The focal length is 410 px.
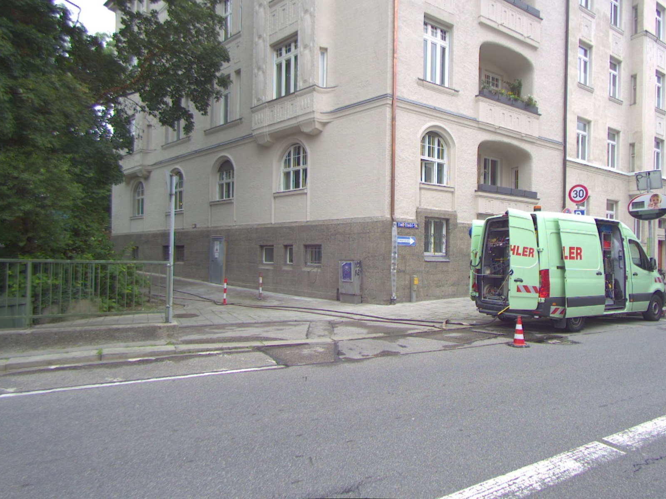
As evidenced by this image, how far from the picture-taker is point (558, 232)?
858 centimetres

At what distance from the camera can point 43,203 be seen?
10.8 meters

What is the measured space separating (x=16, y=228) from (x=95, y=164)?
348 centimetres

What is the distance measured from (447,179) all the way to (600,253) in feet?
20.0

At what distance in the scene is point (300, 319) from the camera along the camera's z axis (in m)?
10.2

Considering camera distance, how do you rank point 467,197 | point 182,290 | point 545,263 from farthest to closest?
point 182,290, point 467,197, point 545,263

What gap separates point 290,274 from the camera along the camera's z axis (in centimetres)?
1647

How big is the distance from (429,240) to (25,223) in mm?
12127

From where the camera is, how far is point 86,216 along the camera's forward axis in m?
14.0

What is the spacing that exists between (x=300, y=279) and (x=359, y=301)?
3369 millimetres

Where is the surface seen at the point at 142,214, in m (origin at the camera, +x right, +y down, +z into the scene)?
(-11.79, -2.06, 26.01)

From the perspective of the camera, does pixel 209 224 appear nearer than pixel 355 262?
No

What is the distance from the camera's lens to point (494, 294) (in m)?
9.23

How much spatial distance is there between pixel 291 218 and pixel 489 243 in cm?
867

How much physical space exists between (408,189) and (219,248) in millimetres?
9879

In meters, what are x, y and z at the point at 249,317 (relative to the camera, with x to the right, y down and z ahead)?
(-2.11, 1.68, 10.60)

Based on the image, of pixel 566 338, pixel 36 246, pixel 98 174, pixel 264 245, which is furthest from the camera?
pixel 264 245

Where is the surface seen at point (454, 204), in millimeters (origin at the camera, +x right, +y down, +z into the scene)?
(4551, -1632, 15164)

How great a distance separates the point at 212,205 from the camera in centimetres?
2056

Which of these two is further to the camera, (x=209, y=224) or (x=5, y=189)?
(x=209, y=224)

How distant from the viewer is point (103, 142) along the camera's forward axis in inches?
551

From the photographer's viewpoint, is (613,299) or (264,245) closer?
(613,299)

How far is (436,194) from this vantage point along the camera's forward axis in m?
14.7
